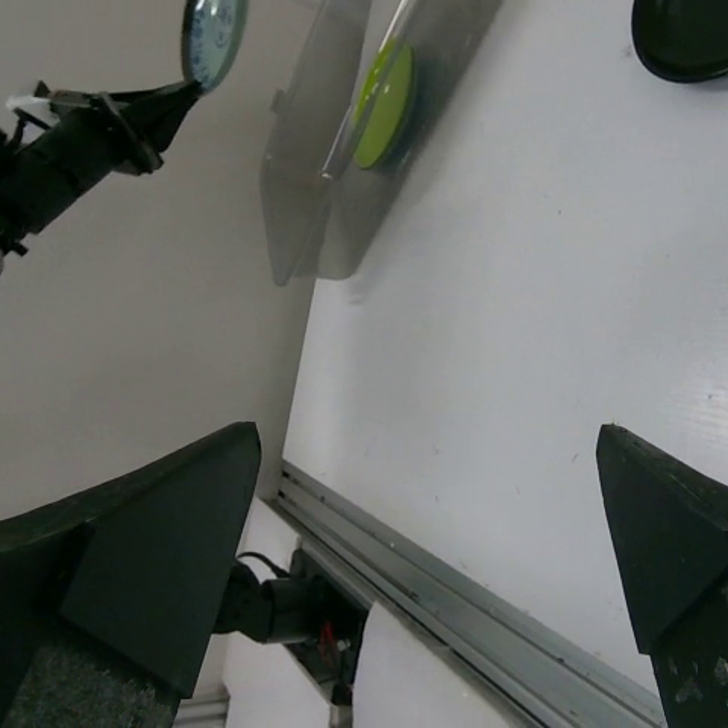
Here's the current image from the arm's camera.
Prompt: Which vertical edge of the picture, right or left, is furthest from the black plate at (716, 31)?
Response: left

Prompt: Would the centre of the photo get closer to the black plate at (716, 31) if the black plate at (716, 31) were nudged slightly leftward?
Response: yes

